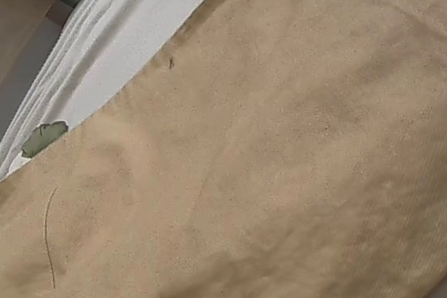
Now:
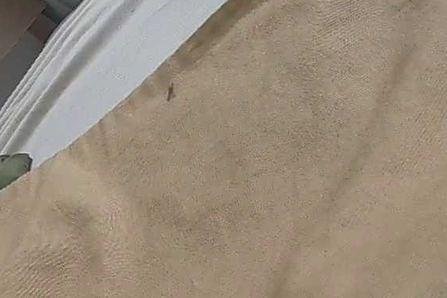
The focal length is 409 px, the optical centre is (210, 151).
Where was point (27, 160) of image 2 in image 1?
[63, 125]
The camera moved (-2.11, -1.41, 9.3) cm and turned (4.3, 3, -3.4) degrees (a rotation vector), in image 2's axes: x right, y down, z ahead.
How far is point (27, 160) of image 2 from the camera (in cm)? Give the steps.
In image 1: (63, 125)
Lens distortion: too large to triangulate
Depth: about 39.8 cm
